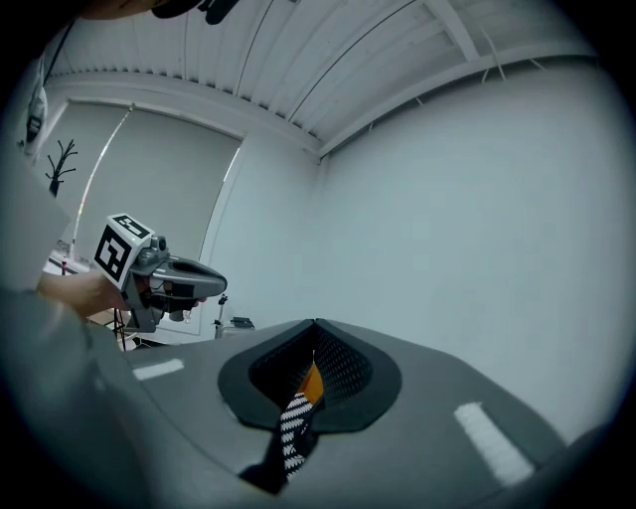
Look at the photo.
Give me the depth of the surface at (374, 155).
The camera is 124 cm from the surface at (374, 155).
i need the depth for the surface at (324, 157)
Approximately 195 cm.
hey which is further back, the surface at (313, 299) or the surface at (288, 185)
The more distant is the surface at (288, 185).
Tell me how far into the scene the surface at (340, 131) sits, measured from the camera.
Roughly 147 cm.
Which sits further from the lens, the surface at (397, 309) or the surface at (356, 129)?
That's the surface at (356, 129).
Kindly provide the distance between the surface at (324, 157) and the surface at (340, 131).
Straight line: 51 cm.
